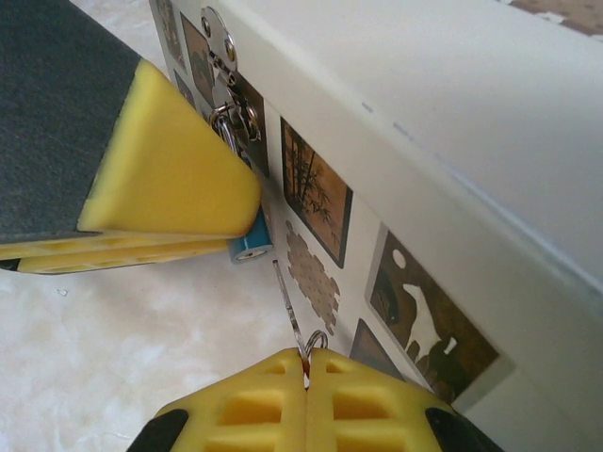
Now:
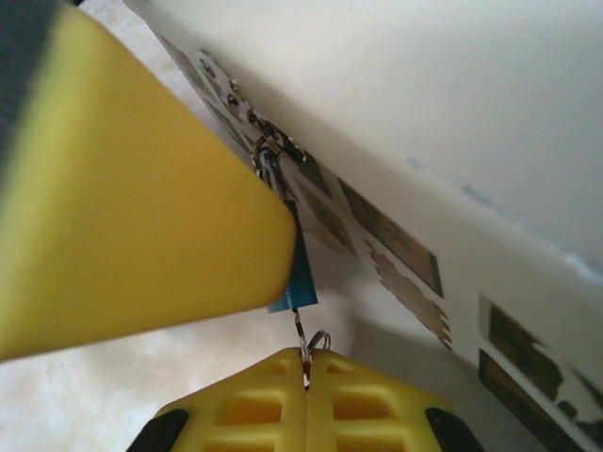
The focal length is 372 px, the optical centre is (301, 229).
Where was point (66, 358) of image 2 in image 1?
[80, 310]
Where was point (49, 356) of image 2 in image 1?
[63, 308]
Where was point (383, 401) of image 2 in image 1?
on the gripper
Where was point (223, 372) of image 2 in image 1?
[219, 324]
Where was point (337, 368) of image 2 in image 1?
on the gripper
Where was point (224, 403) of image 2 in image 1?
on the gripper
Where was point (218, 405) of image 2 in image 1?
on the gripper
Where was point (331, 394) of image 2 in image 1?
on the gripper
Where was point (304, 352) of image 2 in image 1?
on the gripper
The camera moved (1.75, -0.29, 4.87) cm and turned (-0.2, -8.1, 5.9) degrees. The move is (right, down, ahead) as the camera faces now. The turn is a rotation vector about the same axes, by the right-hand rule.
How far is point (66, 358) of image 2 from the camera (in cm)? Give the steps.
In image 1: (80, 310)
Lens distortion: small
Corrected for the turn = (80, 310) rotated by (0.2, 8.1, -5.9) degrees = (155, 321)
Shift in x = 155 - 66 = 89 px
Pixels from centre = 155 - 301 = -146 px
Depth = (focal length * move right - pixels from centre * move ahead) / shift = (372 * 1.75 - (-146) * 4.87) / 89 = (651 - (-711.02)) / 89 = 1362.02 / 89 = 15.3 cm
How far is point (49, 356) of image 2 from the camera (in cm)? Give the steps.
In image 1: (63, 308)
Lens distortion: small
Corrected for the turn = (63, 308) rotated by (0.2, 8.1, -5.9) degrees = (140, 321)
Shift in x = 140 - 49 = 91 px
Pixels from centre = 140 - 301 = -161 px
Depth = (focal length * move right - pixels from centre * move ahead) / shift = (372 * 1.75 - (-161) * 4.87) / 91 = (651 - (-784.07)) / 91 = 1435.07 / 91 = 15.8 cm
